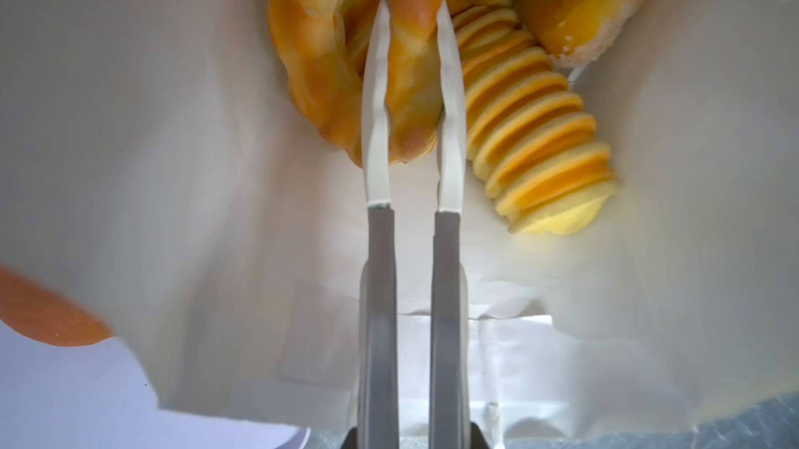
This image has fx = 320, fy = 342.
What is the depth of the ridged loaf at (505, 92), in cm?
16.5
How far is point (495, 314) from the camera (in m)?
0.162
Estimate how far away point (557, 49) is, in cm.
16.4
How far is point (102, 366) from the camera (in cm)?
23.9
